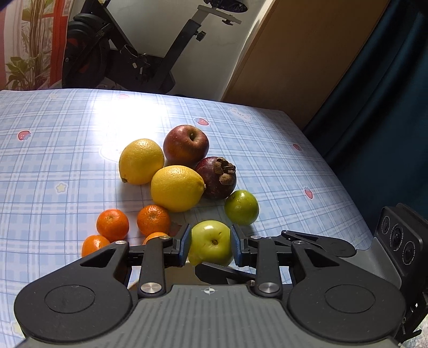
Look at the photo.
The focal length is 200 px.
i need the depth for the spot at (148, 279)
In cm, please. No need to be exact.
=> 7 centimetres.
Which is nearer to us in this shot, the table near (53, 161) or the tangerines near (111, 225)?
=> The tangerines.
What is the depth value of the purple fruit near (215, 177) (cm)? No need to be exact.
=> 25 centimetres.
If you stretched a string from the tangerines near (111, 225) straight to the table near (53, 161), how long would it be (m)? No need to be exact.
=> 0.15 metres.
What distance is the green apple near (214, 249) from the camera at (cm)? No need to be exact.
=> 16 centimetres.
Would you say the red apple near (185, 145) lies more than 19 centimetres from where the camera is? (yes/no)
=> Yes.
